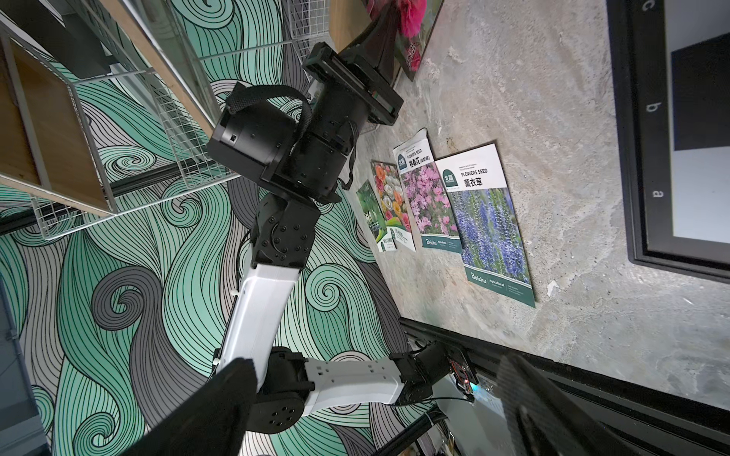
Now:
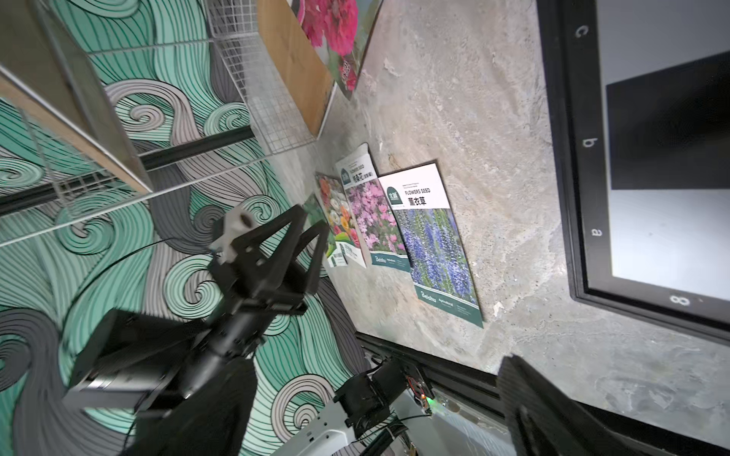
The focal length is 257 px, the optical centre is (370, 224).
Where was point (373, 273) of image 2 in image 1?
[422, 257]
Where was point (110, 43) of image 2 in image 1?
[209, 50]
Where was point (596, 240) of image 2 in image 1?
[657, 202]
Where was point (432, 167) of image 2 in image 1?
[491, 147]
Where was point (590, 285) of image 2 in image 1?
[649, 247]
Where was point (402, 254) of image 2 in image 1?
[454, 236]
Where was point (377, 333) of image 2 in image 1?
[422, 317]
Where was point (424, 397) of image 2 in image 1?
[468, 382]
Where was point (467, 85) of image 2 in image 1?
[532, 65]
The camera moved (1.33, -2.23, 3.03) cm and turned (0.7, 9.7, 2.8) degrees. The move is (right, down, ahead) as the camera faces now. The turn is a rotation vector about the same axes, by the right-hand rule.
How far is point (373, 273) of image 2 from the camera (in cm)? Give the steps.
In image 1: (422, 257)
Lens distortion: small
Without the rotation = (422, 257) rotated by (-0.7, -9.7, -2.8) degrees = (379, 258)
Disparity in y = 258 − 273 = -15 px
Pixels from centre = 258 − 224 = 34 px
Depth = (focal length × move down − pixels from centre × move ahead) / disparity = (257 × (-2.23) − 34 × 3.03) / (-15) = (-573.11 − 103.02) / (-15) = -676.13 / (-15) = 45.1 cm
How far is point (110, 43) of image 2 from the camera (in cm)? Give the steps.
In image 1: (209, 50)
Lens distortion: small, but non-square pixels can throw off triangulation
Depth by eye ≈ 47.5 cm
